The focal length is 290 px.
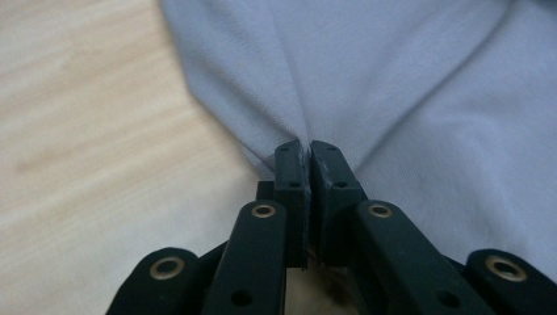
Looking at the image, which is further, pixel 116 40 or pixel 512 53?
pixel 116 40

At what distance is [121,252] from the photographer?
106mm

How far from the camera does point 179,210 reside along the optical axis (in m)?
0.11

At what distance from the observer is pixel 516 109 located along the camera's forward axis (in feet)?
0.39

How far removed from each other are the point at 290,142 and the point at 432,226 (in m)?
0.05

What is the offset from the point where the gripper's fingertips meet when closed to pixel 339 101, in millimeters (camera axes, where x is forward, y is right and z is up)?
(7, 16, 31)

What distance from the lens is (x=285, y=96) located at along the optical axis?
11.6cm

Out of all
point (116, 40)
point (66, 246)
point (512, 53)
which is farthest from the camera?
point (116, 40)

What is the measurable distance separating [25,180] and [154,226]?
2.57 inches

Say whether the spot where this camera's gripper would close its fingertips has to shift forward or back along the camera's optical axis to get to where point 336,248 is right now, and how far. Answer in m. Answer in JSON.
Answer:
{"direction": "back", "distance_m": 0.034}

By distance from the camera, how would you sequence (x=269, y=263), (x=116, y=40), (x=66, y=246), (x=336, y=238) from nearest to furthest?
(x=269, y=263) < (x=336, y=238) < (x=66, y=246) < (x=116, y=40)

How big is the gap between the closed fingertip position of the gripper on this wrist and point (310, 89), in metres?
0.04

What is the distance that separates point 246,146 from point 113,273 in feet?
0.22

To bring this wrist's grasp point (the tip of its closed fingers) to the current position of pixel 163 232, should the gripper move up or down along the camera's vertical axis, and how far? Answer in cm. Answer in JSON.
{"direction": "down", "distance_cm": 2.1}

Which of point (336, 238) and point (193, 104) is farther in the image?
point (193, 104)

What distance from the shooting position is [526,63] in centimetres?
12.9

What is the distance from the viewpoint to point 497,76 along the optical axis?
126 millimetres

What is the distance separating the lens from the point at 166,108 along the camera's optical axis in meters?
0.14

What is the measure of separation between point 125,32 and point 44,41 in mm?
49

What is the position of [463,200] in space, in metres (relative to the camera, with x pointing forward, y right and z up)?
(0.094, 0.061, -0.014)

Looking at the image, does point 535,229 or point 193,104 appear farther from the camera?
point 193,104

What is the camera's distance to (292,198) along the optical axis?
78 millimetres

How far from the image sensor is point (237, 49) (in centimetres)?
13.9

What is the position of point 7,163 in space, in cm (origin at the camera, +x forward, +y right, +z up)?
(12.8, -12.3, -0.3)

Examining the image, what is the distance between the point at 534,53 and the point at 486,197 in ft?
0.29

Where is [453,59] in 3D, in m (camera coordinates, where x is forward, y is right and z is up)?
(0.131, 0.081, 0.046)

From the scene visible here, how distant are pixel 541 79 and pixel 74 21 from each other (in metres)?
0.25
